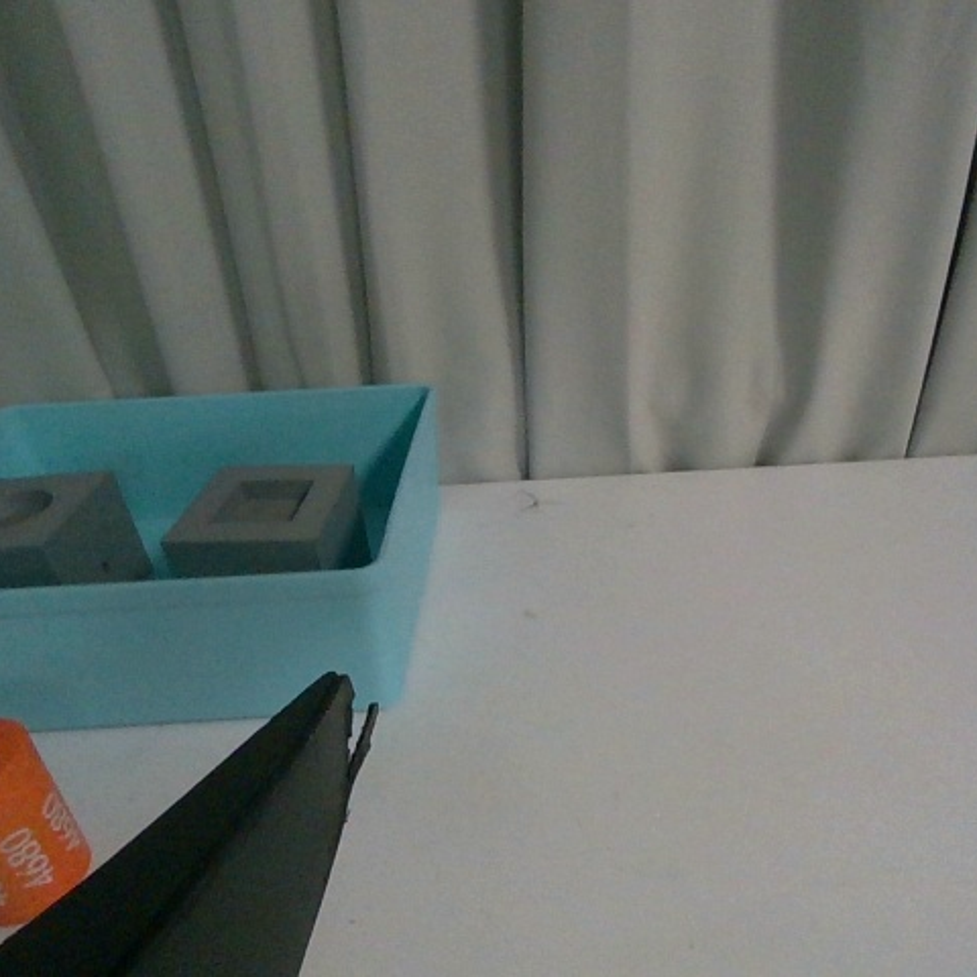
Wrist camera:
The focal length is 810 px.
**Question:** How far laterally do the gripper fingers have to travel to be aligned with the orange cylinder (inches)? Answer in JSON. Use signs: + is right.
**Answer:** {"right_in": -9.8}

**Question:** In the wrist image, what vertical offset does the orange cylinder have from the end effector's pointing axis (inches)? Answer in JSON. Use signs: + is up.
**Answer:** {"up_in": -8.8}

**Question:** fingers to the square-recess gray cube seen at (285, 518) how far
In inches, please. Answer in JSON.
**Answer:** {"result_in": 17.0}

